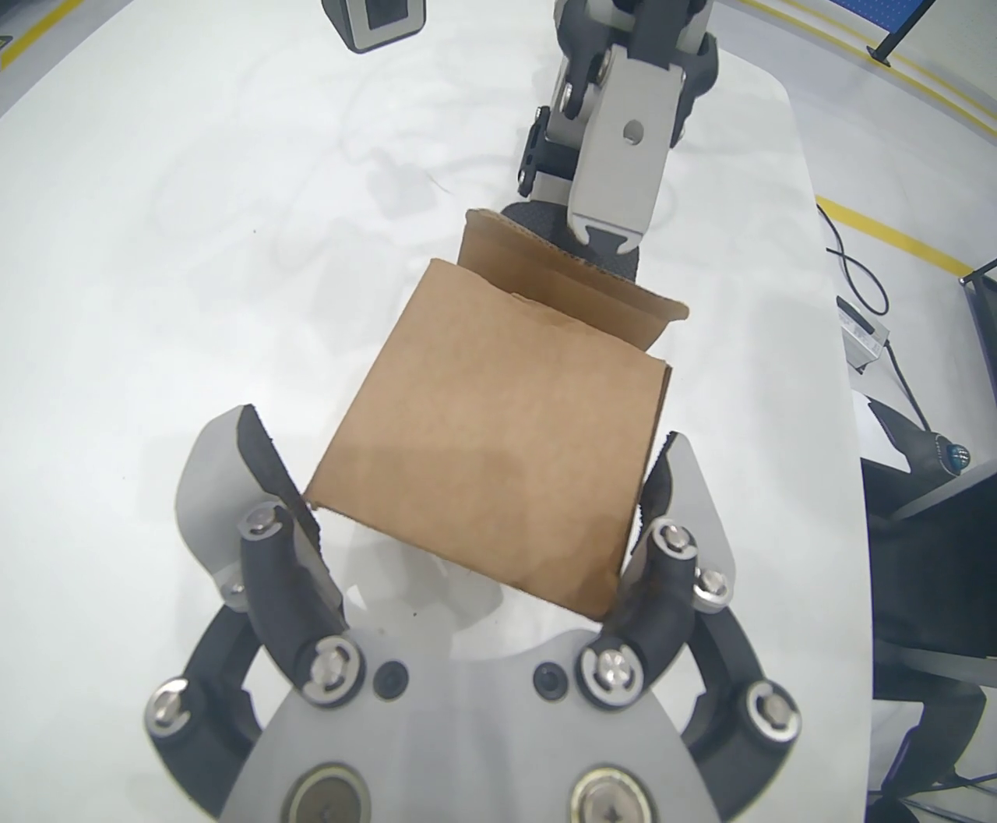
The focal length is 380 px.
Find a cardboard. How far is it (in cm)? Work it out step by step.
Location: (493, 438)
Opposite edges: (453, 560), (578, 259)
Span in pixels = sqrt((578 - 453)**2 + (560 - 259)**2) = 326 px
Real span ~ 9.1 cm
Distance = focal length * real span / span in pixels = 380 * 9.1 / 326 = 10.6 cm
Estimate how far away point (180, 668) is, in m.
0.134
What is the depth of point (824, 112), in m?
1.466
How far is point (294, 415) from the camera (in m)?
0.173
